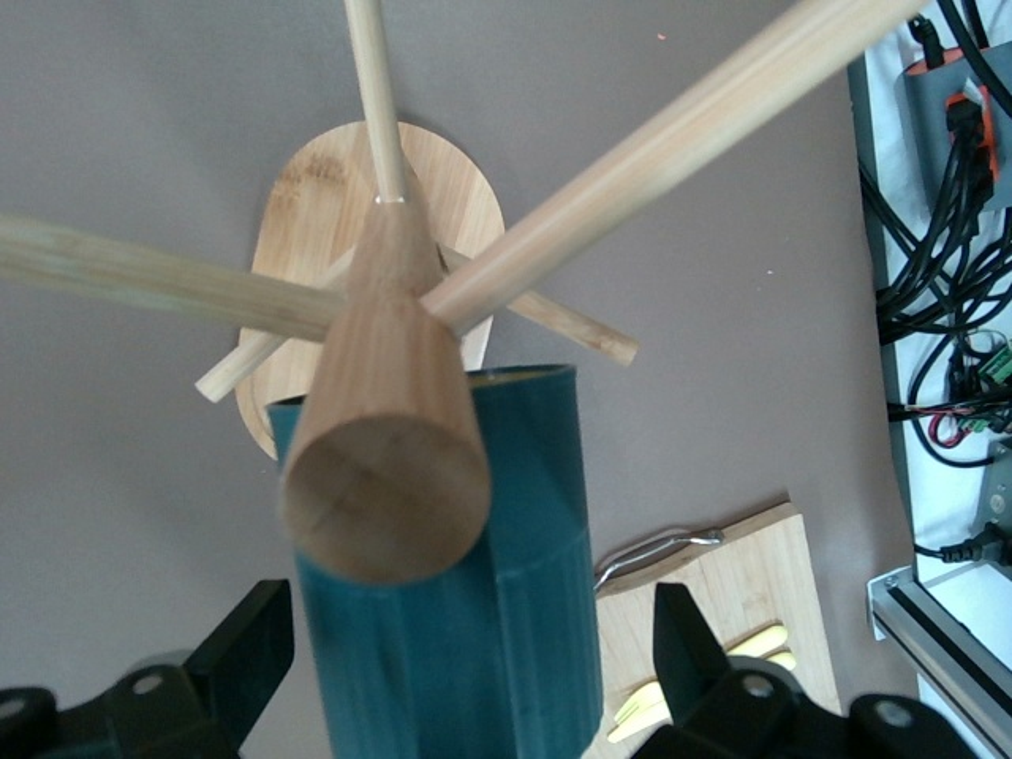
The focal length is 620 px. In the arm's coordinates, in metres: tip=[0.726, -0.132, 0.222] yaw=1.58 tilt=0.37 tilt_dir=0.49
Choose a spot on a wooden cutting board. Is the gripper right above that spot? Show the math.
Wooden cutting board: at (750, 584)
Going straight down, the gripper lands at: (425, 341)
Error right in the picture ~ 0.236 m
Error up in the picture ~ -0.215 m
Picture right, in the arm's axes = (cos(yaw), sin(yaw)) = (cos(1.58), sin(1.58)) = (-0.009, 1.000)
Picture up, in the arm's axes = (-sin(yaw), cos(yaw)) = (-1.000, -0.009)
Move = error right * picture right + error up * picture up = 0.236 * (-0.009, 1.000) + (-0.215) * (-1.000, -0.009) = (0.213, 0.238) m
Target = tip + move = (0.726, -0.132) + (0.213, 0.238) = (0.939, 0.106) m
Distance to move = sqrt(0.213**2 + 0.238**2) = 0.319 m
Lined up (within 0.02 m)? 0.319 >= 0.02, so no
